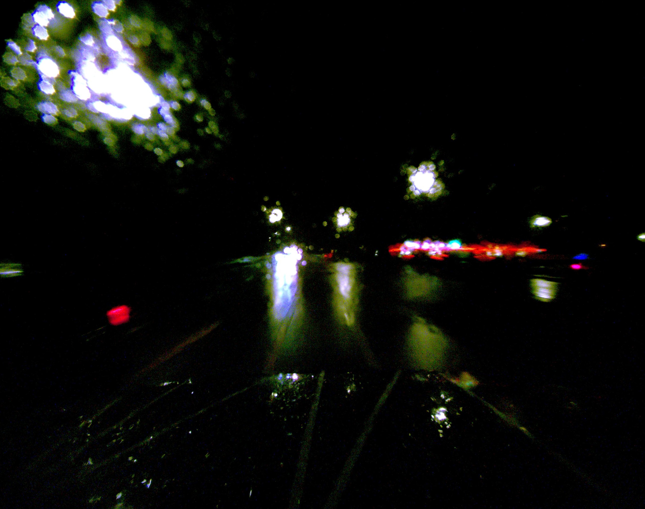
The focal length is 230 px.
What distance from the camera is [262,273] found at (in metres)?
19.6

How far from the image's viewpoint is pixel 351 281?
13.4 metres

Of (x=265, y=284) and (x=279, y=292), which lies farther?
(x=265, y=284)

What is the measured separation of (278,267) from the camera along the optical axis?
2635 centimetres

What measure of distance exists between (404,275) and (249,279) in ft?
36.6

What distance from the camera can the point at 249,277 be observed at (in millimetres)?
16531

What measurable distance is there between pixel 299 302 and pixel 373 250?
113 ft

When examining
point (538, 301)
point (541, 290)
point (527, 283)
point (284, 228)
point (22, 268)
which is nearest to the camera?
point (538, 301)

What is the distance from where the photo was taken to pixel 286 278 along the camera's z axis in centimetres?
1566

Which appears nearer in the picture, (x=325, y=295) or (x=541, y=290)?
(x=325, y=295)

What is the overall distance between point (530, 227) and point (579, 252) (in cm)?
5122

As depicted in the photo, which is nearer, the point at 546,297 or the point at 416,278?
the point at 546,297

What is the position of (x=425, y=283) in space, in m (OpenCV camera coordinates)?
(5.58, 1.46, 12.39)

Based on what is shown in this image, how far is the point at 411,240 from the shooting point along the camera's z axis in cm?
3038

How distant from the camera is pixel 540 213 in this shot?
49.8ft

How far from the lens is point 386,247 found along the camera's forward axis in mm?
37635

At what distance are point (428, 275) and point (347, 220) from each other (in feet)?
108

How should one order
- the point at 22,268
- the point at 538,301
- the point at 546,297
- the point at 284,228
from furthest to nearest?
the point at 284,228 > the point at 22,268 > the point at 546,297 > the point at 538,301

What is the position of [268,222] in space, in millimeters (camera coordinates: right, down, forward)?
(-12123, -7519, 49944)

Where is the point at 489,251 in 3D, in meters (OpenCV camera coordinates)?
(35.08, -1.19, 48.04)

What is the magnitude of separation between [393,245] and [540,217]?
25.4 m

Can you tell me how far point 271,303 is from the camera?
7.98 m

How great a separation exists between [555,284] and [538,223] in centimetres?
660
